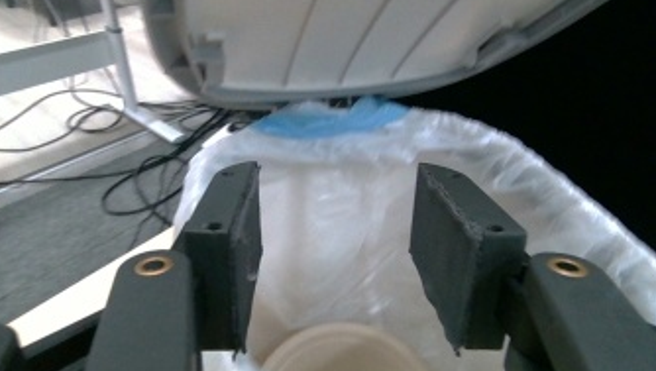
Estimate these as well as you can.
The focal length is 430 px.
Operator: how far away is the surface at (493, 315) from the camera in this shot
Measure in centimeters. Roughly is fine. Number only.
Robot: 9
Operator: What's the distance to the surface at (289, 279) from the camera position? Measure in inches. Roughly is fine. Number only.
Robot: 12
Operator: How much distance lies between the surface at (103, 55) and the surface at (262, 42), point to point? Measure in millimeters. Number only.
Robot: 1913
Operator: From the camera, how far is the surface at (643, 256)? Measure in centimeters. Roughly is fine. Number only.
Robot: 18
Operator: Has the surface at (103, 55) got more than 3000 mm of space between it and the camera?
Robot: no
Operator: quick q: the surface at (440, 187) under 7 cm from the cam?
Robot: no
